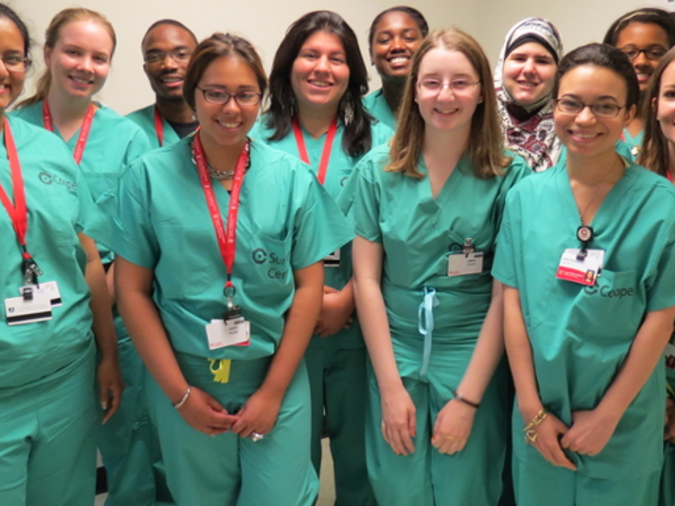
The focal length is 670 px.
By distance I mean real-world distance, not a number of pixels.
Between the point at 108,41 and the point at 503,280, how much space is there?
148cm

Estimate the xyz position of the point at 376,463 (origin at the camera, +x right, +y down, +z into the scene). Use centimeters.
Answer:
(12, 61, 196)

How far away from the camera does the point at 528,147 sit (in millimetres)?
2088

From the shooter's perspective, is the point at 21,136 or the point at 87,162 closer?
the point at 21,136

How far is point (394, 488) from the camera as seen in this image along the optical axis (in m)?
1.92

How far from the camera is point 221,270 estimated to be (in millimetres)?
1686

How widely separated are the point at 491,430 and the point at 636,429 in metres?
0.41

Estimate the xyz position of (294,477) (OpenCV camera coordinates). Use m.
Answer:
(-0.11, 0.59, 1.77)

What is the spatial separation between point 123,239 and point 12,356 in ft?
1.19

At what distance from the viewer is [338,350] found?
215 cm

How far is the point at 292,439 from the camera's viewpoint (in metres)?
1.78

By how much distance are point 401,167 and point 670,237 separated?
2.32ft

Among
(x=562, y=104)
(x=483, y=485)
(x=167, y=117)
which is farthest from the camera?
(x=167, y=117)

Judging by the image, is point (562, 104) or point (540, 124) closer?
point (562, 104)

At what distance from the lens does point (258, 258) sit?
1.70 m

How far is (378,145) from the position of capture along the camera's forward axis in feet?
7.13

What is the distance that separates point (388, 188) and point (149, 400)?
2.87 ft

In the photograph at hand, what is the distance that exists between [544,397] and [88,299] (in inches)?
47.5

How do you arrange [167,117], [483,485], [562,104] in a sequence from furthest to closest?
[167,117] > [483,485] > [562,104]

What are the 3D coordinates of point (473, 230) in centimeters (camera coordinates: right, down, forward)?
(37, -6, 180)

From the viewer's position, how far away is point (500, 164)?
1.83 m

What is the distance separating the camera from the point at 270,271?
1.71m

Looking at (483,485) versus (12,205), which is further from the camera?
(483,485)
